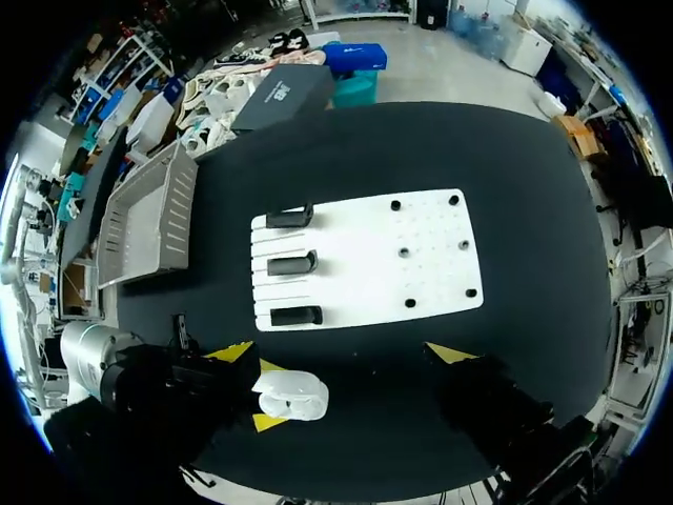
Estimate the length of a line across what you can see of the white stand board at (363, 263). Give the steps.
Real size ≈ 15.7 cm
Opposite edges: (356, 199), (371, 323)
Size in pixels = sqrt((371 - 356)^2 + (323 - 199)^2) = 125 px
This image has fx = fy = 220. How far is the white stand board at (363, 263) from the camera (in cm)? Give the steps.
Depth = focal length * real size / size in pixels = 220 * 15.7 / 125 = 27.6 cm
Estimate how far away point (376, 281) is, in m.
0.26
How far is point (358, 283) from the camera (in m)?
0.27
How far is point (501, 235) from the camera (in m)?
0.25
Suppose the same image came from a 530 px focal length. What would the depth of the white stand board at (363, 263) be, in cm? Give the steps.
Depth = focal length * real size / size in pixels = 530 * 15.7 / 125 = 66.6 cm
